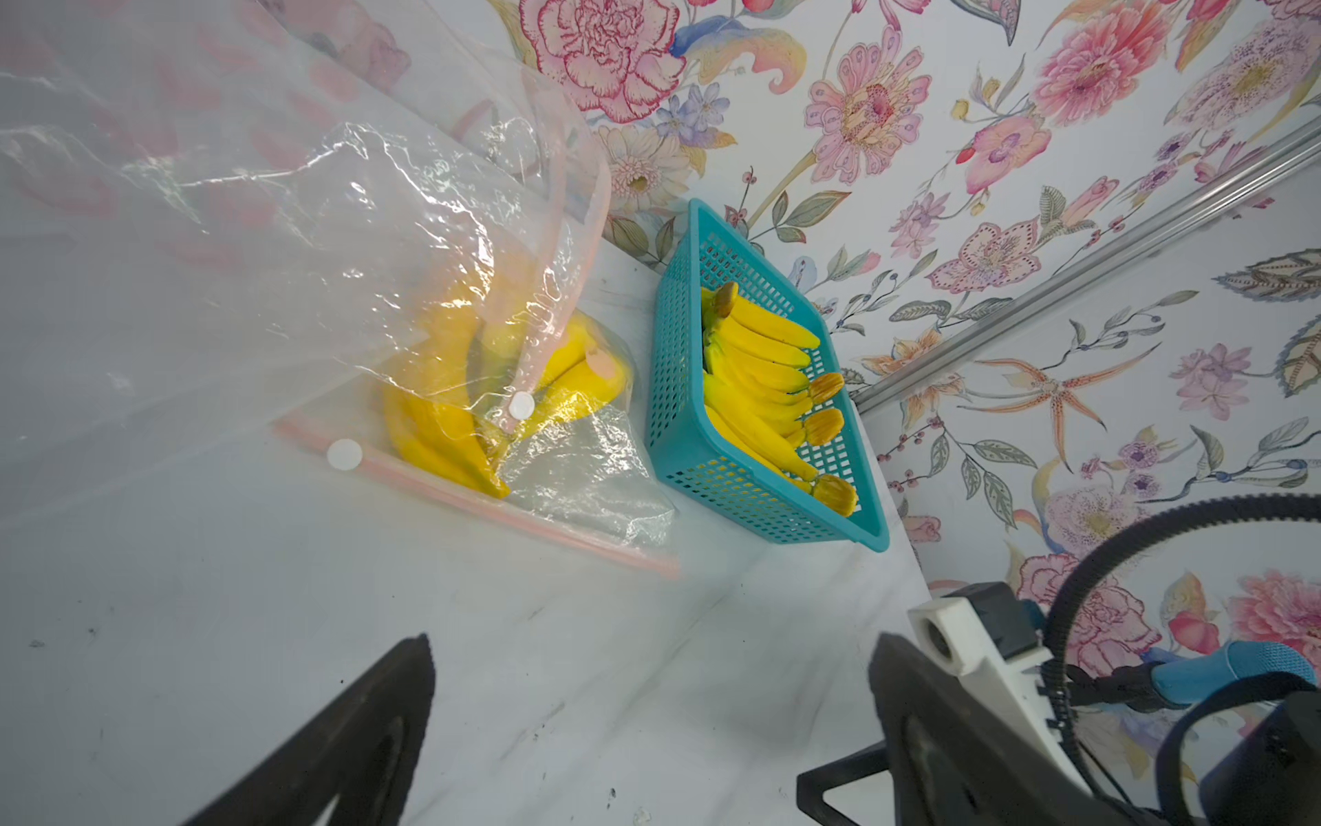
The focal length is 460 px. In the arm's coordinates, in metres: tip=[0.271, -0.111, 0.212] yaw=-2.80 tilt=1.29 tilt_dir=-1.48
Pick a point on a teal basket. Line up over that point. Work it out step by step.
Teal basket: at (671, 399)
Where the gripper would land: (367, 762)
Error right in the image: about 0.142 m
Error up in the image: about 0.247 m
Image right, in the arm's axes = (cos(yaw), sin(yaw)) = (cos(-2.80), sin(-2.80)) = (-0.942, -0.335)
Image up, in the arm's axes = (-sin(yaw), cos(yaw)) = (0.335, -0.942)
Move = error right * image right + error up * image up = 0.142 * (-0.942, -0.335) + 0.247 * (0.335, -0.942) = (-0.051, -0.280) m
Target = tip + move = (0.271, -0.111) + (-0.051, -0.280) = (0.220, -0.391) m
Distance to move = sqrt((-0.051)^2 + (-0.280)^2) = 0.285 m
Lined up before the move (within 0.02 m)? 0.285 >= 0.02, so no
